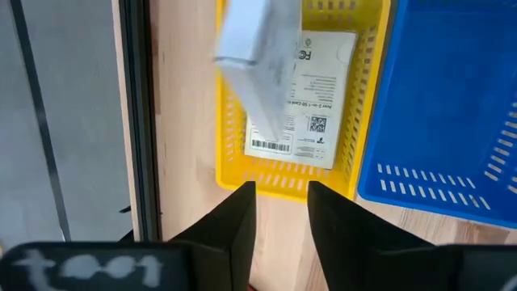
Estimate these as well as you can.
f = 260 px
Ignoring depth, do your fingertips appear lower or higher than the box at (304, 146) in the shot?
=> lower
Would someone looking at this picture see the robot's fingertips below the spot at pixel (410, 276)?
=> no
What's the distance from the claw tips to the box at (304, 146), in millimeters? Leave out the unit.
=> 131
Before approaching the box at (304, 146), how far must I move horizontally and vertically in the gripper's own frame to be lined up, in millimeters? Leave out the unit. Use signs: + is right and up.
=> [29, -24]
